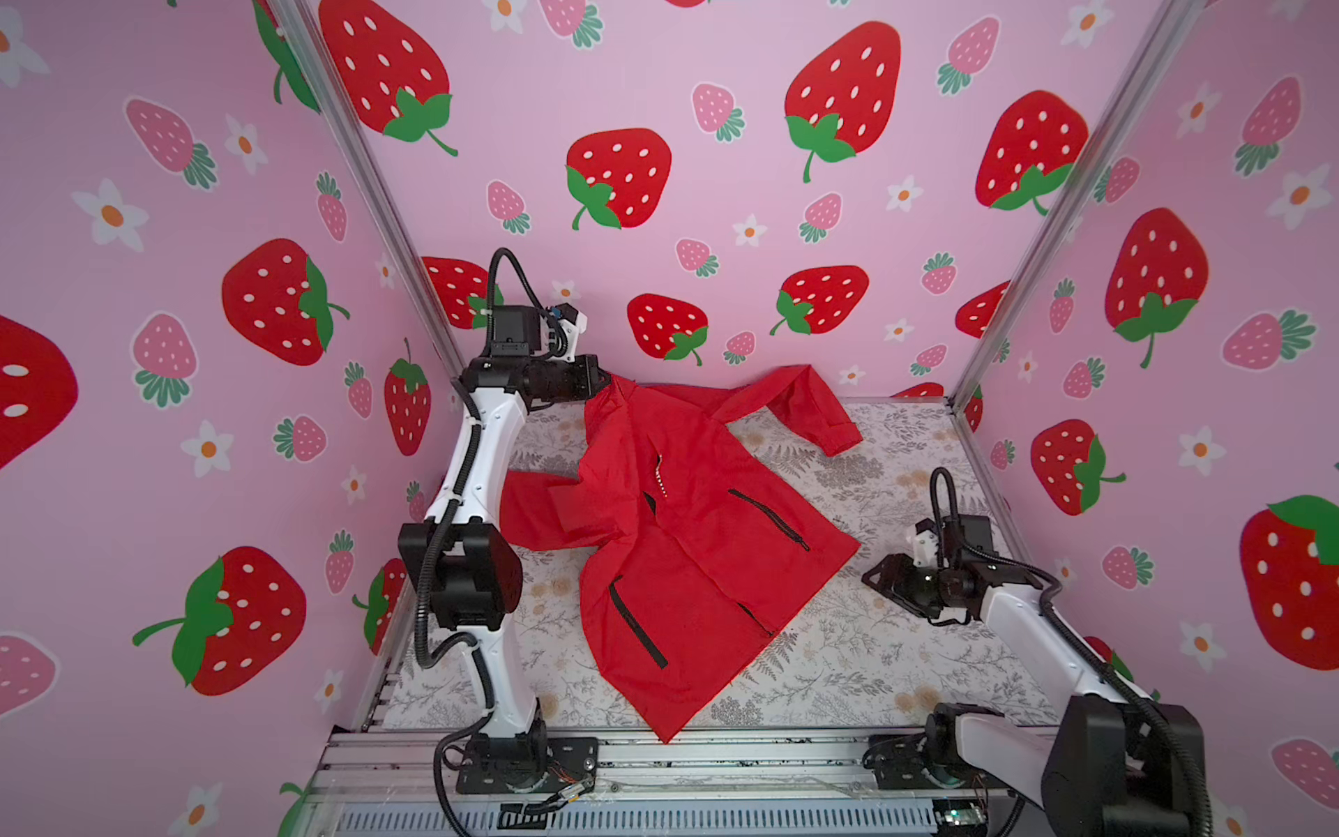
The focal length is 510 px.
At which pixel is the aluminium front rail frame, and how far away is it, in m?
(795, 782), 0.740 m
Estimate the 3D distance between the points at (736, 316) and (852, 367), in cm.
31.7
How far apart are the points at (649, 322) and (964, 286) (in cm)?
65.7
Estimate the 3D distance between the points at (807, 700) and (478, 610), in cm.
54.5
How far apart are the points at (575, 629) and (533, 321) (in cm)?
51.4
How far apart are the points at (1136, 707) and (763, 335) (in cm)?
87.9
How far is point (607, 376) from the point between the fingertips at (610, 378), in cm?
1.5
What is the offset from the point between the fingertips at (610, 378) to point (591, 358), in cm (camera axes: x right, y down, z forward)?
-1.2, -1.6, -10.1
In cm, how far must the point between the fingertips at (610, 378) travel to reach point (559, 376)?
13.5
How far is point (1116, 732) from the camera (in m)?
0.408
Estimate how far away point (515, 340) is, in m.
0.671
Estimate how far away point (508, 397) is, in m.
0.599
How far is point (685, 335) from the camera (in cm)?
113.0
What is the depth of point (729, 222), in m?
0.942
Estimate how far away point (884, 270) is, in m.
1.018
